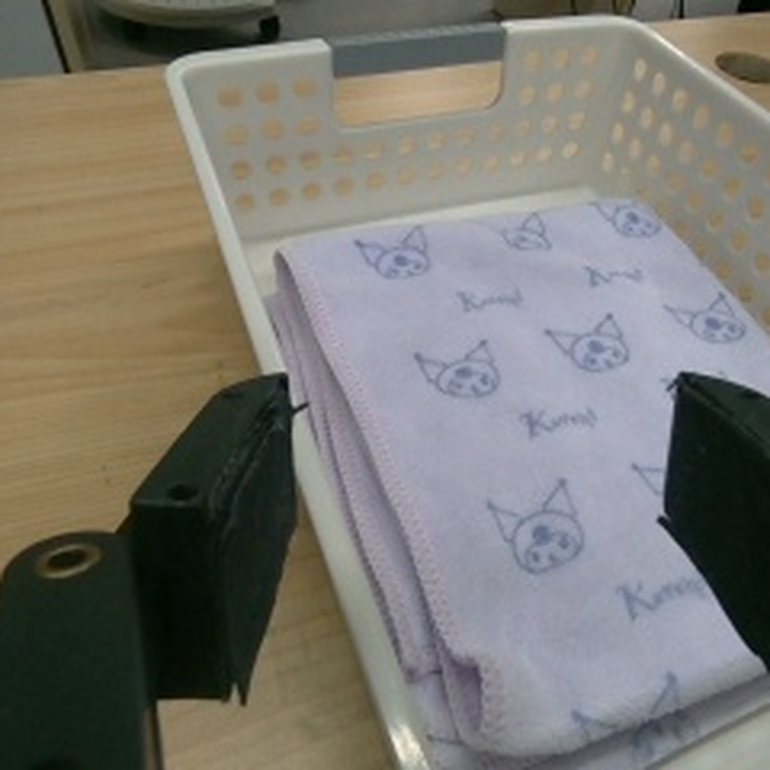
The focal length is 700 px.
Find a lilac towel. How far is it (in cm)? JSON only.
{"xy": [492, 338], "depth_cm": 24.5}
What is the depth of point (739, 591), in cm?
8.5
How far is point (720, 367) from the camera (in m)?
0.252
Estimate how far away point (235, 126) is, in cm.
27.9
